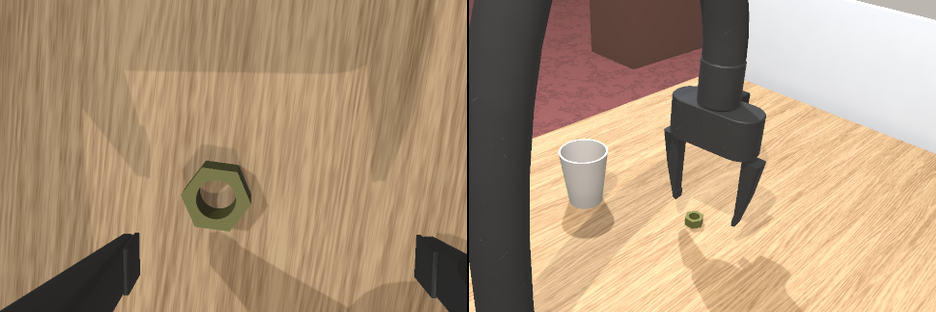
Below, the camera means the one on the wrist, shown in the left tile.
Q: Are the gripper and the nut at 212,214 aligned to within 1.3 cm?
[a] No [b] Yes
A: a
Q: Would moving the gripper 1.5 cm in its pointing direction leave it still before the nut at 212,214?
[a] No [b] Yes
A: b
